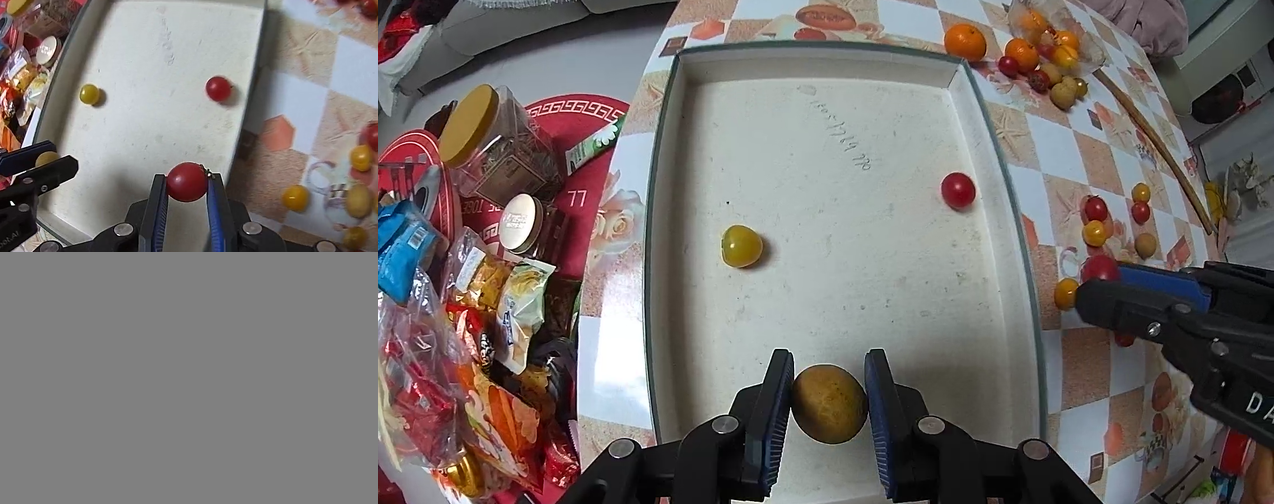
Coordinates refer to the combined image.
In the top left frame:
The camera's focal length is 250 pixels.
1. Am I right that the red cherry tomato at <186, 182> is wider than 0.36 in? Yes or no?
Yes
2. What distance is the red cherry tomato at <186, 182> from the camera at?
Approx. 4.5 in
